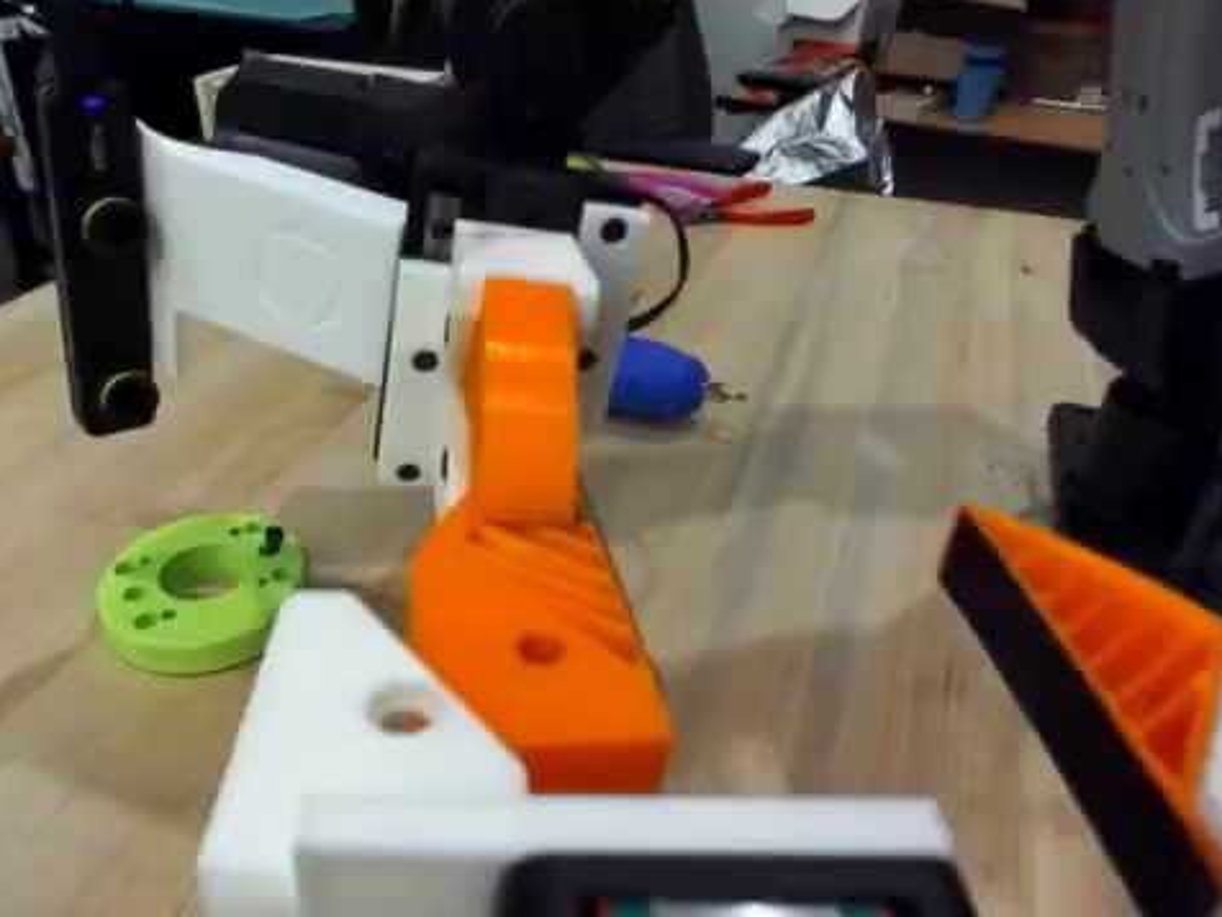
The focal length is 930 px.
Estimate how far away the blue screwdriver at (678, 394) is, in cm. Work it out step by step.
Actual size ≈ 3.7 cm
Opposite edges: (674, 419), (685, 353)
Size in pixels = sqrt((685 - 674)^2 + (419 - 353)^2) = 67 px
Depth = focal length * actual size / size in pixels = 930 * 3.7 / 67 = 51.4 cm
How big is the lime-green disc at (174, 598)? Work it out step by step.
Actual size ≈ 8.2 cm
Opposite edges: (99, 609), (303, 580)
Size in pixels = sqrt((303 - 99)^2 + (609 - 580)^2) = 206 px
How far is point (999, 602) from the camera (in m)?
0.171
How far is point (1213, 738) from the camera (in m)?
0.137
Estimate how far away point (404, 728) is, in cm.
13.8
